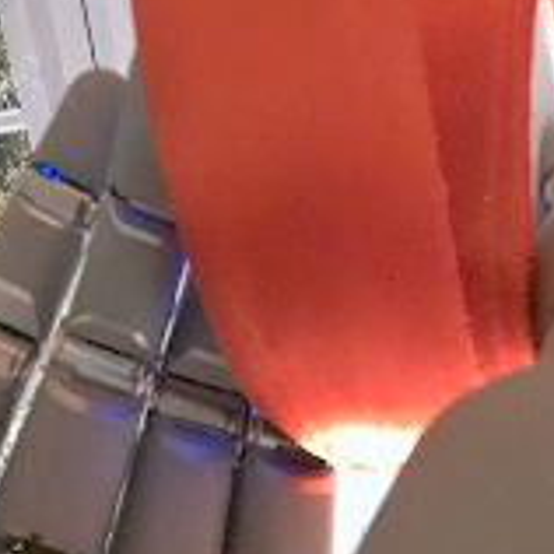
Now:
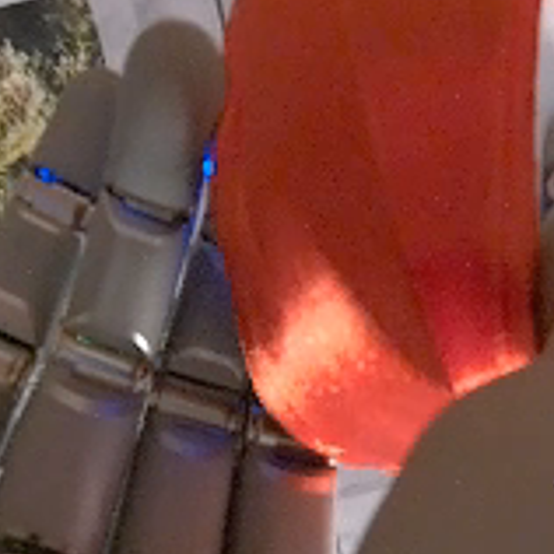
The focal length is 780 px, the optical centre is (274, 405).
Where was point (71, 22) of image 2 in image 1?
[17, 149]
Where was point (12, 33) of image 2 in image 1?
out of view
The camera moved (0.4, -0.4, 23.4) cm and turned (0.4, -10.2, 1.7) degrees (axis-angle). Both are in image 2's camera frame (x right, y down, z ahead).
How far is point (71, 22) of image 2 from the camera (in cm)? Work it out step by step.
In image 1: (17, 149)
Lens distortion: small, but non-square pixels can throw off triangulation
Depth by eye ≈ 33.9 cm
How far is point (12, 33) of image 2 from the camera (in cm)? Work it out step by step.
In image 1: out of view, so can't triangulate
Depth by eye ≈ 33.6 cm
